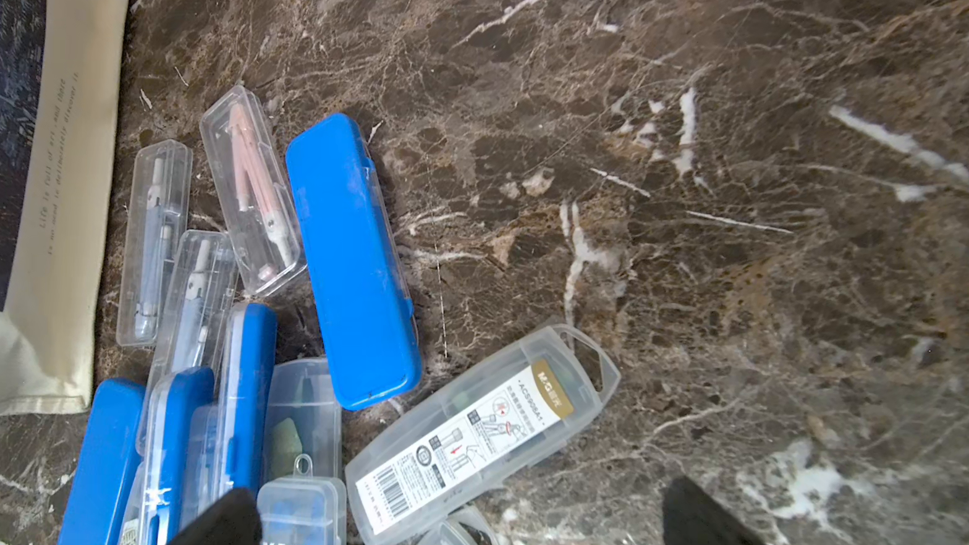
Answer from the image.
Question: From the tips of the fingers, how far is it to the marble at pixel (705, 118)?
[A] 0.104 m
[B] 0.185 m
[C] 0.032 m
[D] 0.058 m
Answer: B

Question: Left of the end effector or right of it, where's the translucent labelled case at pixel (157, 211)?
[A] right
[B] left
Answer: B

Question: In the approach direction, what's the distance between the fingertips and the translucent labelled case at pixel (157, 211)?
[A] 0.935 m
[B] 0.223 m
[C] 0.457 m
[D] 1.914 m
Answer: B

